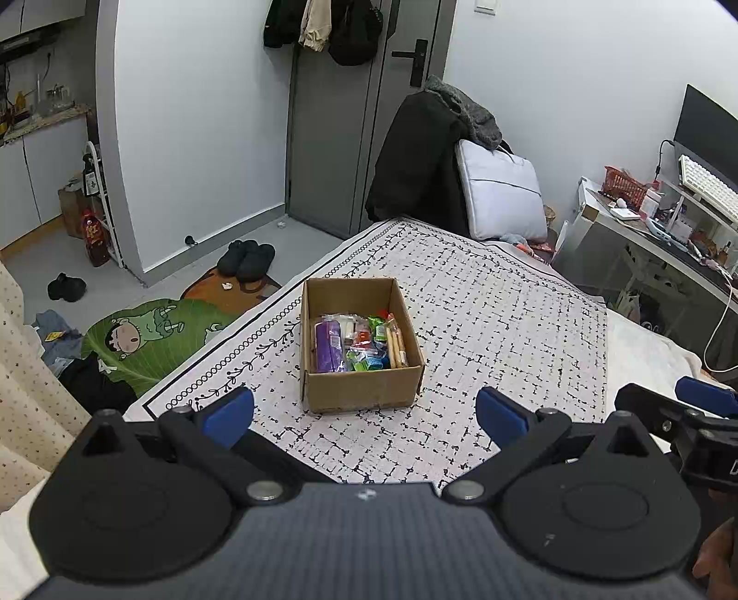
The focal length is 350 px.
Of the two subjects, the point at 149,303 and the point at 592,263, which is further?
the point at 149,303

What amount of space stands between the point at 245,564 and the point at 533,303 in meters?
0.78

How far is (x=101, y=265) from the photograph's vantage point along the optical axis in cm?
131.7

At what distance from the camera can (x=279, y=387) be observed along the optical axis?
19.58 inches

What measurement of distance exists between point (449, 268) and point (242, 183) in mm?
1192

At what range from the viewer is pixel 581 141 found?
92.0cm

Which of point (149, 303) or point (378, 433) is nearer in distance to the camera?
point (378, 433)

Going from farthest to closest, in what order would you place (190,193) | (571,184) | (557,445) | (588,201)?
(190,193)
(571,184)
(588,201)
(557,445)

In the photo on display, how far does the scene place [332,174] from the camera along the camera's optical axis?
1586mm

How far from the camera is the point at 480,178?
0.85 metres

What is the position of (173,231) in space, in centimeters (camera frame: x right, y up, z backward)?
(-83.0, 34.0, -128.6)

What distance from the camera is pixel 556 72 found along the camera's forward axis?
842mm

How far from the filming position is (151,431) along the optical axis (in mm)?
79

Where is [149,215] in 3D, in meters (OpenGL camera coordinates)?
(-0.873, 0.384, -1.146)

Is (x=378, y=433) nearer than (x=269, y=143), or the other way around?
(x=378, y=433)

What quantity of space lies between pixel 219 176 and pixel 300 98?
566 millimetres

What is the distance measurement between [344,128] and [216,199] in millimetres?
670

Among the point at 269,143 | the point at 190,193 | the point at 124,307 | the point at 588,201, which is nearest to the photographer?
the point at 588,201

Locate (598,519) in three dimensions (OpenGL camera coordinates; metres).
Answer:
(0.042, -0.038, -0.043)

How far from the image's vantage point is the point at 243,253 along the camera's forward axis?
1.42 m

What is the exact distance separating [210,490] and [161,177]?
1.43 metres

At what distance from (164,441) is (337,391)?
359 millimetres

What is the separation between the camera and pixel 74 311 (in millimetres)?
1079
